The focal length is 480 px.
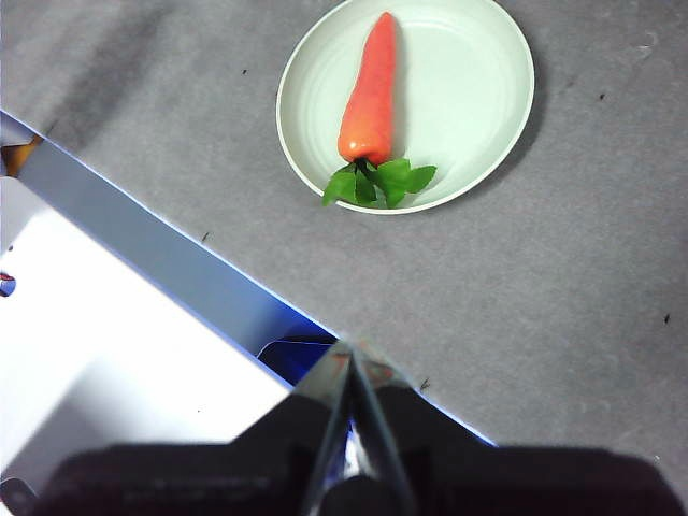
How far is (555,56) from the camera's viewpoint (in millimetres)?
375

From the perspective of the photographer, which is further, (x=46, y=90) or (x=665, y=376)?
(x=46, y=90)

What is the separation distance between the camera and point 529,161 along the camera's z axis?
14.15 inches

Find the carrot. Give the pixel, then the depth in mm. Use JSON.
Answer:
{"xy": [368, 90], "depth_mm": 378}

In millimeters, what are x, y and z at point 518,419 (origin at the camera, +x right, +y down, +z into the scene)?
(109, 107, 319)

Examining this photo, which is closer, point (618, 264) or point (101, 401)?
point (618, 264)

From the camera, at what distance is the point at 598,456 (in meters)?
0.058

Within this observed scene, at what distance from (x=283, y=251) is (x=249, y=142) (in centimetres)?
10.6

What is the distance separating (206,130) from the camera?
0.436 meters

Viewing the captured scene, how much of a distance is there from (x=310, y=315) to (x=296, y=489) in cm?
30.9

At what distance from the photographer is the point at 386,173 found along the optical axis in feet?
1.188

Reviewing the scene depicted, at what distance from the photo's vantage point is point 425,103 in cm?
39.1

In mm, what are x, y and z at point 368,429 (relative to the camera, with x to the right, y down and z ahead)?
(3, 36, 100)

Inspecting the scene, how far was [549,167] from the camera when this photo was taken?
0.354 m

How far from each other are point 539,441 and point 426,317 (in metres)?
0.107

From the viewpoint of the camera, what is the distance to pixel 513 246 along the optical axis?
34.7cm

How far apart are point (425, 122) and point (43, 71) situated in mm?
404

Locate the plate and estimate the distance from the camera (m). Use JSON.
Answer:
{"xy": [473, 97], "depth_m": 0.380}
